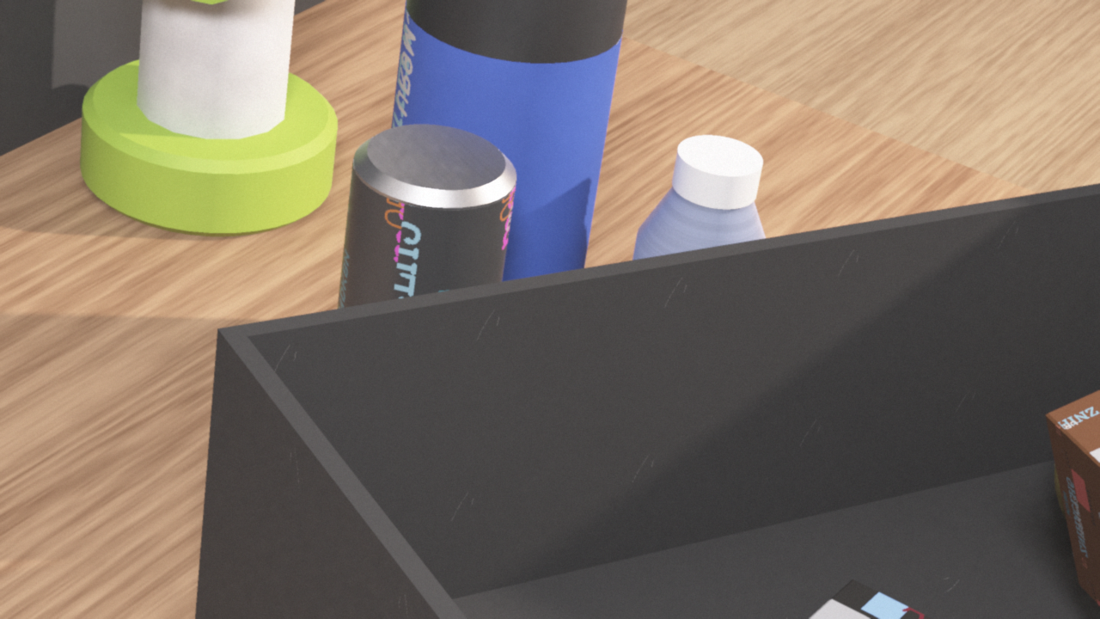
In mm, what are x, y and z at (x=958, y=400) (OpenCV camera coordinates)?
(147, 33, 906)

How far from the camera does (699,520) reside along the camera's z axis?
870mm

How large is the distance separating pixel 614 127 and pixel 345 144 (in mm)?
129

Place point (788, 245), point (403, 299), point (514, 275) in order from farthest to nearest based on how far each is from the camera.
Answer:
point (514, 275) → point (788, 245) → point (403, 299)

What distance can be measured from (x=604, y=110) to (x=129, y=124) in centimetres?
23.3

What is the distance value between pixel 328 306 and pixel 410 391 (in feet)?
0.709

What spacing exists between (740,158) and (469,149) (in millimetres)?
109

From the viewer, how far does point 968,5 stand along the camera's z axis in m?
3.517

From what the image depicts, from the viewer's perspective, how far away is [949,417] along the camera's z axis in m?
0.908

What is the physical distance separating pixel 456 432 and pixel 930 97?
2.519 metres

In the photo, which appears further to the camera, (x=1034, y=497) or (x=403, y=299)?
(x=1034, y=497)

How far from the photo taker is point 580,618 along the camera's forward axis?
83.0 centimetres

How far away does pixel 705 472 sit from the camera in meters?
0.859

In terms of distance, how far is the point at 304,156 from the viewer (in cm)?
101.8

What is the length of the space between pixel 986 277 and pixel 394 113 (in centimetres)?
21.5

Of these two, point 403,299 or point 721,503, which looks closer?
point 403,299

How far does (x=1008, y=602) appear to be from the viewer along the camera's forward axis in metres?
0.870

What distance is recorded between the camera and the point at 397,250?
0.801m

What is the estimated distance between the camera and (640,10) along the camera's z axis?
3351mm

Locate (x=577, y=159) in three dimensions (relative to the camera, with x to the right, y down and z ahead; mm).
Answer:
(9, -52, 875)

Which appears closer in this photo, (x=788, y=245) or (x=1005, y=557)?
(x=788, y=245)

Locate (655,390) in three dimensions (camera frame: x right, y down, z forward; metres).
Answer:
(0.034, 0.027, 0.826)

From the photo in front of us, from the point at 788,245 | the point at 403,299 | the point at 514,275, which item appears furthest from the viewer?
the point at 514,275
